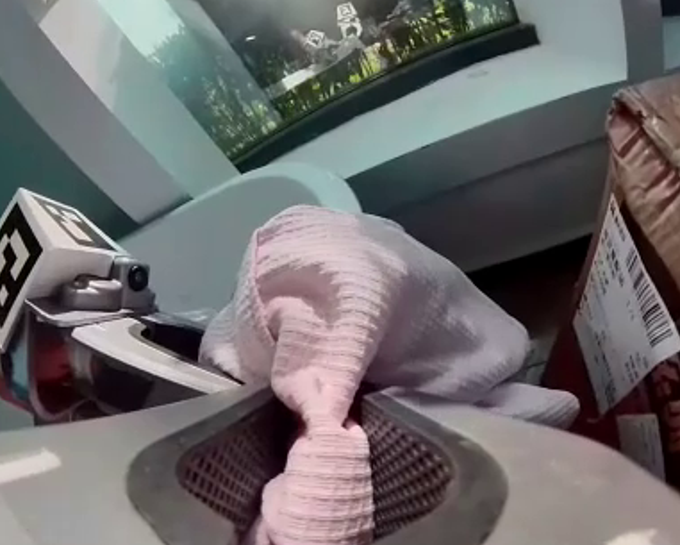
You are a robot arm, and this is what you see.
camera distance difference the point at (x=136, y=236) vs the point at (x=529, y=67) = 16.2 cm
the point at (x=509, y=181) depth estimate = 42.2 cm
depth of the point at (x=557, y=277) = 57.4 cm
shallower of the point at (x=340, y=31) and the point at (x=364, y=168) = the point at (x=364, y=168)
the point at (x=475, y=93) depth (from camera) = 41.8 cm
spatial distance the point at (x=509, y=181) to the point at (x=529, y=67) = 25.1 cm
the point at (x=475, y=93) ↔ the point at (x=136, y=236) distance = 80.1 cm
